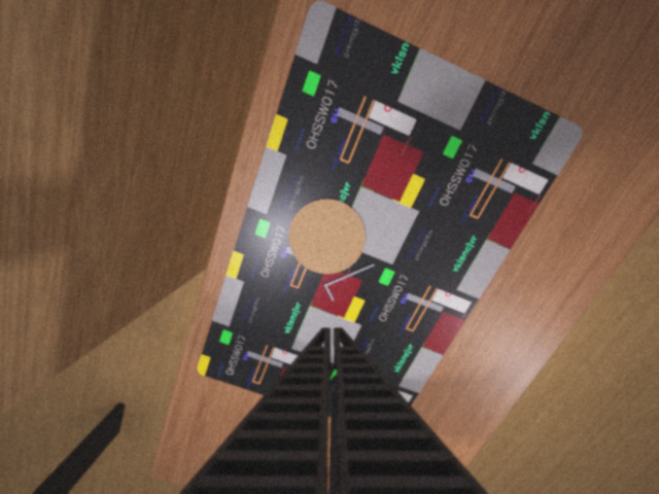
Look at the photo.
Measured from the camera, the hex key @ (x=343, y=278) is 34.6 centimeters away.
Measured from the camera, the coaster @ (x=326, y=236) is 32.9 centimeters away.
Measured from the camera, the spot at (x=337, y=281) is 35.1 centimeters away.
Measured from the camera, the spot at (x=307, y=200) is 32.1 centimeters away.
